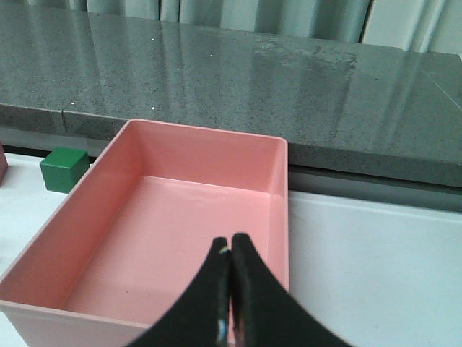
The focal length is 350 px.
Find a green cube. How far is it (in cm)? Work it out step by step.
Position in the image: (65, 165)
Edges: (60, 192), (66, 148)
Size in the image = √((66 - 60)² + (192 - 148)²) = 44 px
True size ≈ 6.6 cm
Depth = focal length · true size / size in the image = 350 · 6.6 / 44 = 52.5 cm
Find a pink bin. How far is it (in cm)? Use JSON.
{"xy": [124, 245], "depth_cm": 44.9}
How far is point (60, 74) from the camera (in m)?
0.666
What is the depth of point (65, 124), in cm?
55.5
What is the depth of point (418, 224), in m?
0.534
